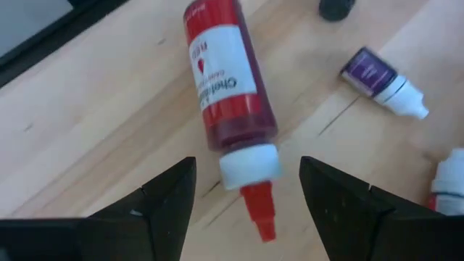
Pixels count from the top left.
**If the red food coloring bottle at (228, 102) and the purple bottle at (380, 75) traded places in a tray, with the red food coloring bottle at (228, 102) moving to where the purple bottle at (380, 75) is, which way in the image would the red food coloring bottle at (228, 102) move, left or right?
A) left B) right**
B

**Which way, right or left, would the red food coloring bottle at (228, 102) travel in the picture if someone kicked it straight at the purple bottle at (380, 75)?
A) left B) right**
B

